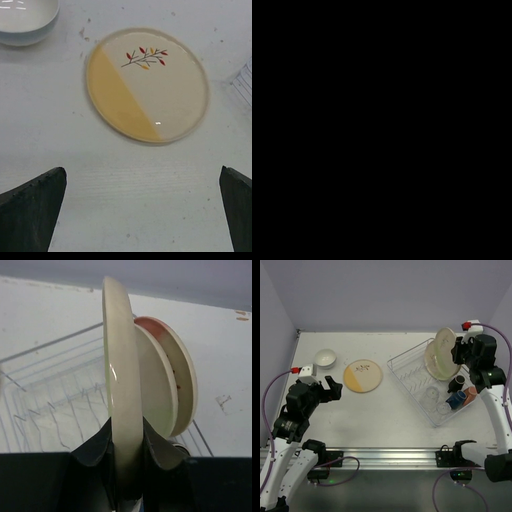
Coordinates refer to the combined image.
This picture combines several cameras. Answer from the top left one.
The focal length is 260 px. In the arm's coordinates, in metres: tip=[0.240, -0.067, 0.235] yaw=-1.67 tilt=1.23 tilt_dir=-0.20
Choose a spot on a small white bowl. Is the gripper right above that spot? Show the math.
Small white bowl: pixel (9, 7)
Spot straight below the gripper: (97, 218)
Gap right in the image ≈ -0.157 m
Gap up in the image ≈ 0.292 m
Image right, in the arm's axes = (cos(yaw), sin(yaw)) = (cos(-1.67), sin(-1.67)) = (-0.099, -0.995)
Image up, in the arm's axes = (-sin(yaw), cos(yaw)) = (0.995, -0.099)
Move = gap right × image right + gap up × image up = -0.157 × (-0.099, -0.995) + 0.292 × (0.995, -0.099) = (0.306, 0.127) m
New position = tip + move = (0.240, -0.067) + (0.306, 0.127) = (0.546, 0.060) m
Length of the move = √(0.306² + 0.127²) = 0.331 m
Lined up (within 0.02 m)? 0.331 ≥ 0.02, so no
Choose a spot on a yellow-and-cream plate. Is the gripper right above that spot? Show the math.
Yellow-and-cream plate: pixel (147, 84)
Spot straight below the gripper: (97, 218)
Gap right in the image ≈ 0.061 m
Gap up in the image ≈ 0.209 m
Image right, in the arm's axes = (cos(yaw), sin(yaw)) = (cos(-1.67), sin(-1.67)) = (-0.099, -0.995)
Image up, in the arm's axes = (-sin(yaw), cos(yaw)) = (0.995, -0.099)
Move = gap right × image right + gap up × image up = 0.061 × (-0.099, -0.995) + 0.209 × (0.995, -0.099) = (0.202, -0.081) m
New position = tip + move = (0.240, -0.067) + (0.202, -0.081) = (0.442, -0.148) m
Length of the move = √(0.202² + (-0.081)²) = 0.218 m
Lined up (within 0.02 m)? 0.218 ≥ 0.02, so no
